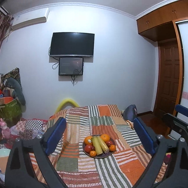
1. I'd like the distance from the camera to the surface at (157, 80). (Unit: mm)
about 1886 millimetres
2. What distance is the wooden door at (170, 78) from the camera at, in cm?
about 145 centimetres
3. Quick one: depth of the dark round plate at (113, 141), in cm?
about 48 centimetres
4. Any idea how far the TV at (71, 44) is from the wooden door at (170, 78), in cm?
about 218 centimetres
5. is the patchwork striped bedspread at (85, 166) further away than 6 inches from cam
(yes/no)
yes
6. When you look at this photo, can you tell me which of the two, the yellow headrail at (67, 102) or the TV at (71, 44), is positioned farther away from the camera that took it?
the yellow headrail
